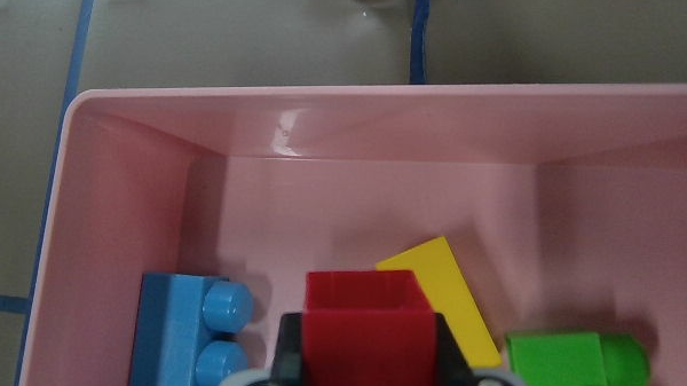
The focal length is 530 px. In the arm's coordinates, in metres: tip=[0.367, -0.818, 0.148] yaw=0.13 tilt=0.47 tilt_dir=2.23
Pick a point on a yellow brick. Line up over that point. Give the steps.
Yellow brick: pixel (433, 265)
Where the gripper would land: (362, 345)
Error right in the picture ≈ 0.016 m
Error up in the picture ≈ 0.031 m
Picture right, in the arm's axes = (cos(yaw), sin(yaw)) = (cos(0.13), sin(0.13)) = (0.992, 0.130)
Picture up, in the arm's axes = (-sin(yaw), cos(yaw)) = (-0.130, 0.992)
Move = error right · picture right + error up · picture up = 0.016 · (0.992, 0.130) + 0.031 · (-0.130, 0.992) = (0.012, 0.033) m
Goal = tip + move = (0.367, -0.818) + (0.012, 0.033) = (0.379, -0.785) m
Length of the move = √(0.012² + 0.033²) = 0.035 m
Lined up before the move (within 0.02 m)? 0.035 ≥ 0.02, so no
